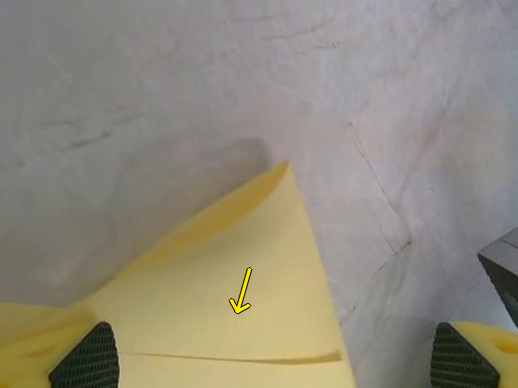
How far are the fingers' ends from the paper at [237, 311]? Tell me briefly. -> approx 1.2 inches
